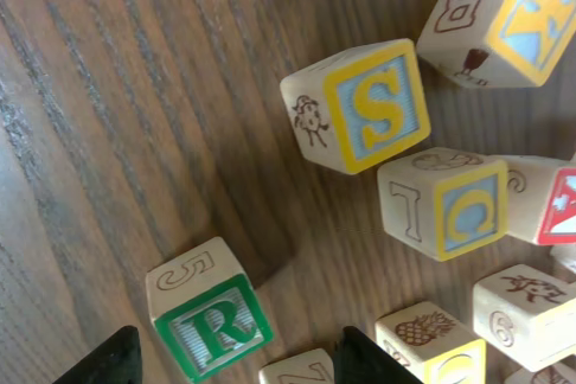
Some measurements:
In the real world, how wide is the cube at (206, 314)? I need it in centimeters. A rough figure will do.
=> Approximately 3 centimeters.
Depth to the cube at (206, 314), please. I need it in centimeters. A rough figure will do.
=> Approximately 11 centimeters.
